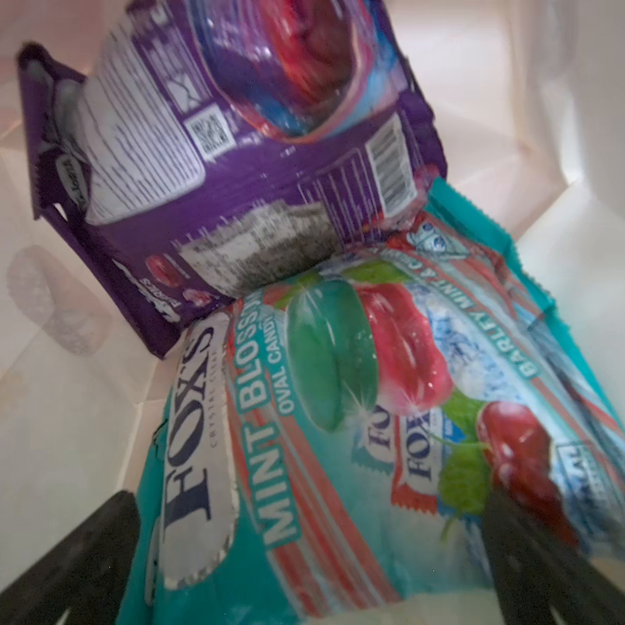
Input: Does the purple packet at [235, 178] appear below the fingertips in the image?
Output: no
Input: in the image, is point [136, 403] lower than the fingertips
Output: no
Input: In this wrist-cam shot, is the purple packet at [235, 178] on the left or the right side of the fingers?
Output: left
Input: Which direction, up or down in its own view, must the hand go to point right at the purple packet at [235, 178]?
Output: up
